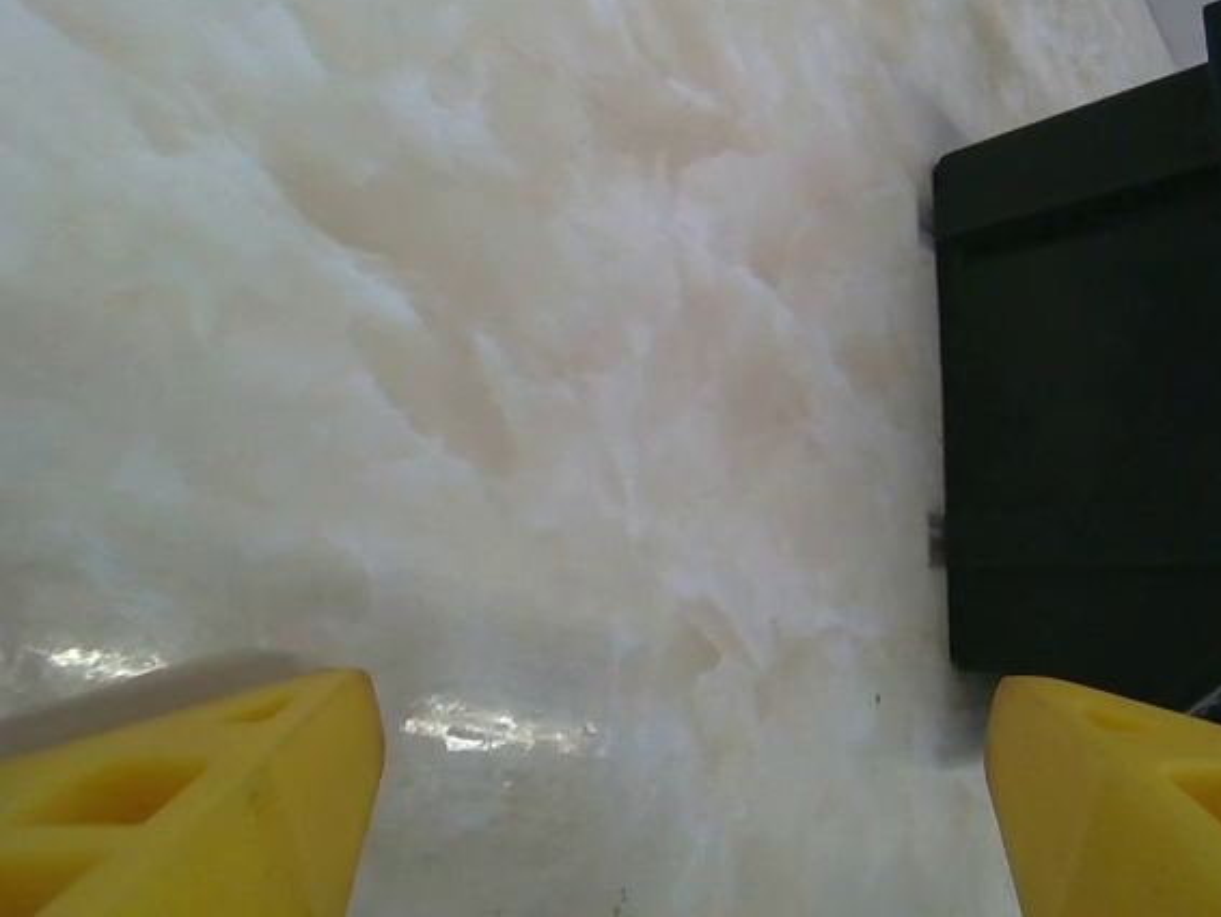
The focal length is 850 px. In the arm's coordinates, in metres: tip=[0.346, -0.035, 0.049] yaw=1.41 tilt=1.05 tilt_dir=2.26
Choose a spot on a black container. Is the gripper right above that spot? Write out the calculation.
Black container: pixel (1148, 484)
Spot straight below the gripper: (483, 696)
Offset right in the picture ≈ 0.133 m
Offset up in the picture ≈ 0.041 m
Picture right, in the arm's axes = (cos(yaw), sin(yaw)) = (cos(1.41), sin(1.41)) = (0.160, 0.987)
Picture up, in the arm's axes = (-sin(yaw), cos(yaw)) = (-0.987, 0.160)
Move = offset right × picture right + offset up × picture up = 0.133 × (0.160, 0.987) + 0.041 × (-0.987, 0.160) = (-0.019, 0.138) m
Target = tip + move = (0.346, -0.035) + (-0.019, 0.138) = (0.327, 0.103) m
Distance to move = √((-0.019)² + 0.138²) = 0.139 m
Lined up (within 0.02 m)? 0.139 ≥ 0.02, so no
